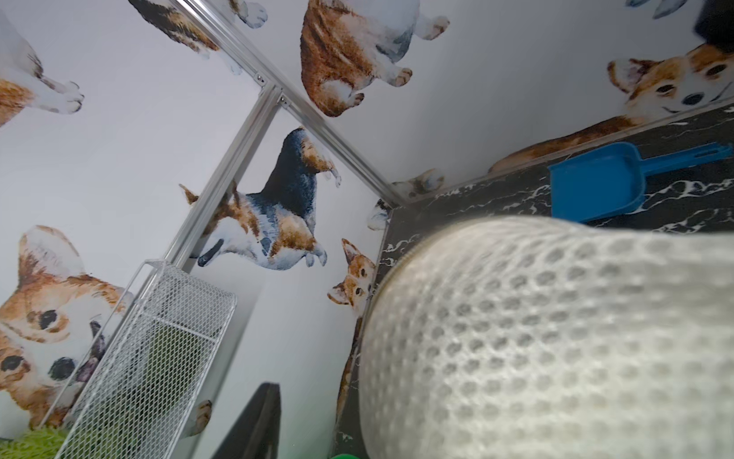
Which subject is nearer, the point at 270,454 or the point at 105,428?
the point at 270,454

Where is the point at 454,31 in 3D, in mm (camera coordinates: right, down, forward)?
(139, -303, 507)

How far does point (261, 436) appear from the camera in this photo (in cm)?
6.7

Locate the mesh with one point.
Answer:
[564, 361]

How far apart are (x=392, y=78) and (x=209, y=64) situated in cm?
36.1

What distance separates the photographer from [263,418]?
72 millimetres

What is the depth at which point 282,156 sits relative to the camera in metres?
0.65

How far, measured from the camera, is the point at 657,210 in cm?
44.4

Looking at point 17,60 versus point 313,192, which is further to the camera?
point 313,192

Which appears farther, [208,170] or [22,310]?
[208,170]

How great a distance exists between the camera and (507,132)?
63.6 cm

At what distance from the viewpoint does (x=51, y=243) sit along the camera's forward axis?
35.1 cm

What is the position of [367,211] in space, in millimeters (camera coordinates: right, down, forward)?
(-3, -46, 810)

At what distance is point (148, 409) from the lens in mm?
305

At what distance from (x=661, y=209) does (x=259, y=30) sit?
70.4cm

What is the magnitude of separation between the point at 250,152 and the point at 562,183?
1.877 feet

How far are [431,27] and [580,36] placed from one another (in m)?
0.21

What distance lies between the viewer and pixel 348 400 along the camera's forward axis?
61.9 cm
